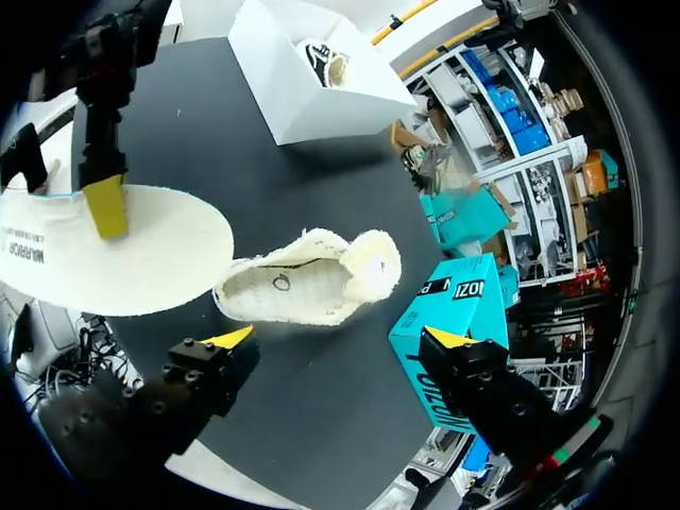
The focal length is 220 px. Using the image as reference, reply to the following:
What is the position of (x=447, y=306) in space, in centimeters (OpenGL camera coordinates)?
(20.0, -10.1, -37.9)

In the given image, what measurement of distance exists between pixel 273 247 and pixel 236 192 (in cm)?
9.6

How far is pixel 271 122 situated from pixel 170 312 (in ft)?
1.070

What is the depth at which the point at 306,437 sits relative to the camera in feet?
0.876

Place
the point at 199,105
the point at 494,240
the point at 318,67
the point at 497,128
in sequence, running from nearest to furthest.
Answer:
1. the point at 199,105
2. the point at 318,67
3. the point at 497,128
4. the point at 494,240

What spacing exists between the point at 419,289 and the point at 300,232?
0.313 metres

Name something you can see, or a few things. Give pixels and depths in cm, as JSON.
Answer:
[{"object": "shoe", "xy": [308, 282], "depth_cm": 32.0}]

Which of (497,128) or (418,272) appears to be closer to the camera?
(418,272)

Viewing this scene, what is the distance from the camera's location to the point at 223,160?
277 millimetres

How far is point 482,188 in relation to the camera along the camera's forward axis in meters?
1.476

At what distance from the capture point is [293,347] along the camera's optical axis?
0.968ft

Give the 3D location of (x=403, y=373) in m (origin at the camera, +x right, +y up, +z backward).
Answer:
(0.133, -0.260, -0.419)

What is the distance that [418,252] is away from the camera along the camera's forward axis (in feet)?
1.701

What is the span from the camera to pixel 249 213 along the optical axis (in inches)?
11.51

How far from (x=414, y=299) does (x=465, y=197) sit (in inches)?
61.06

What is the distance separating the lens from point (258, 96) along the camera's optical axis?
1.014 ft

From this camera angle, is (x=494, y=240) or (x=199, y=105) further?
(x=494, y=240)

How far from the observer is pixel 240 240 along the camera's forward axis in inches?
11.01
